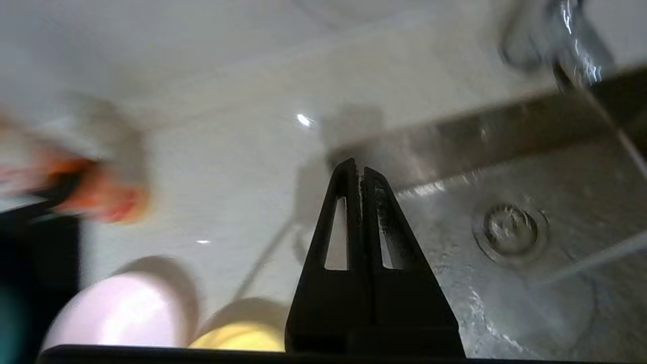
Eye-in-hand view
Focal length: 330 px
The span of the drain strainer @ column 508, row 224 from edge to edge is 10.8 centimeters.
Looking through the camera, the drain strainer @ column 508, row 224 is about 50.5 centimeters away.
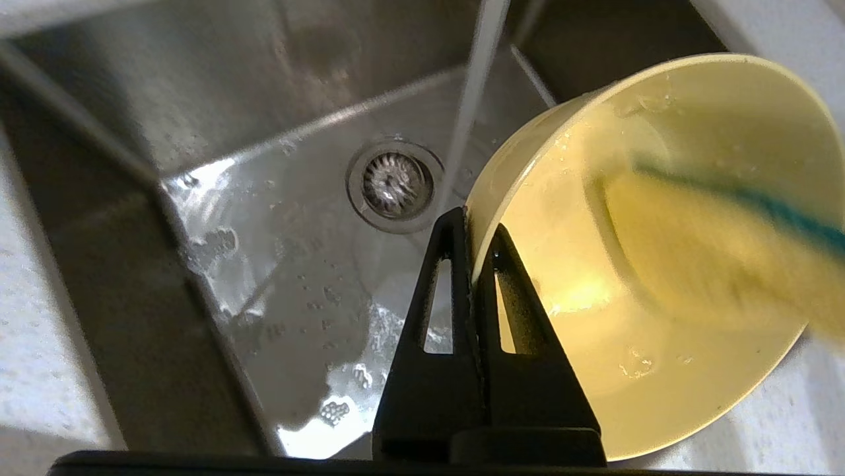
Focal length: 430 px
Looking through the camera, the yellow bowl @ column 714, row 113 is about 13.8 centimeters away.
